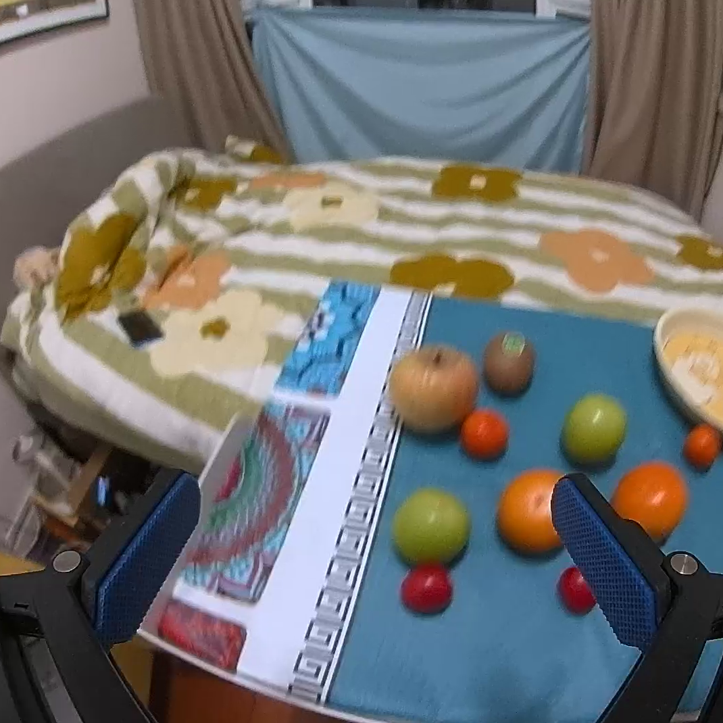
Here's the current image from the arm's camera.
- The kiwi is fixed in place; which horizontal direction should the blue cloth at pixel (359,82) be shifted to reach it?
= right
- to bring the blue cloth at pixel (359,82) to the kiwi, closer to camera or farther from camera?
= closer
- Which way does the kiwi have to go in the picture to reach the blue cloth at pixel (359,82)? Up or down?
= up
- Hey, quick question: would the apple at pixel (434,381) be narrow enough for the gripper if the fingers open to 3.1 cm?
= no
